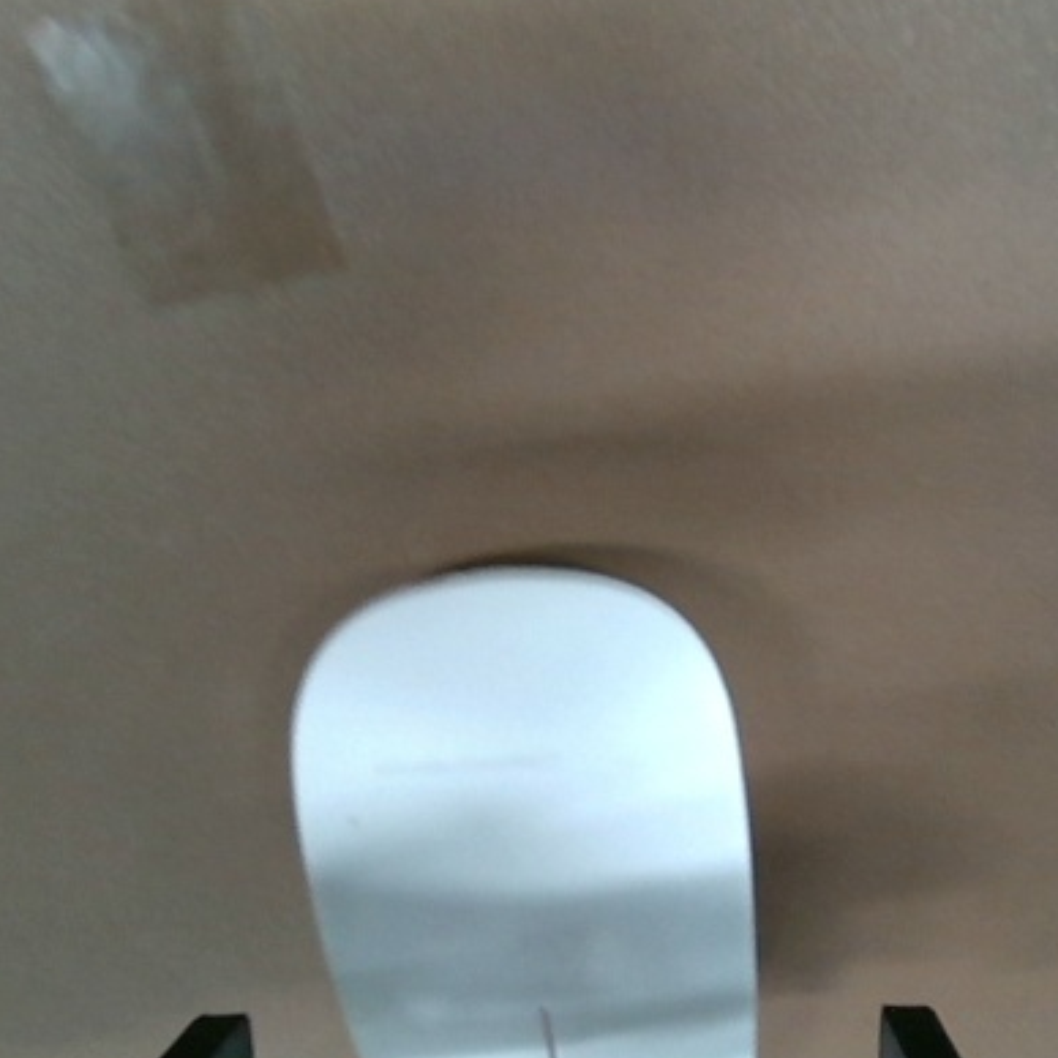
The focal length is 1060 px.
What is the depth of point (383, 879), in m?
0.14
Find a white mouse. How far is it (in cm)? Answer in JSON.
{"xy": [527, 865], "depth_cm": 14.0}
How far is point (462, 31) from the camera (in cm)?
10.9
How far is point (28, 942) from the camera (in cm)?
16.8
